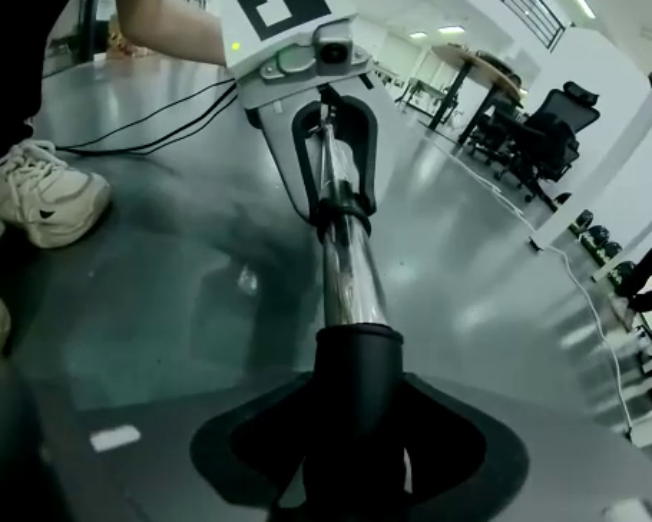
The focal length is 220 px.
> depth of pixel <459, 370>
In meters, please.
Around 0.198 meters
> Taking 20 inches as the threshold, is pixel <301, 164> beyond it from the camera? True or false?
False
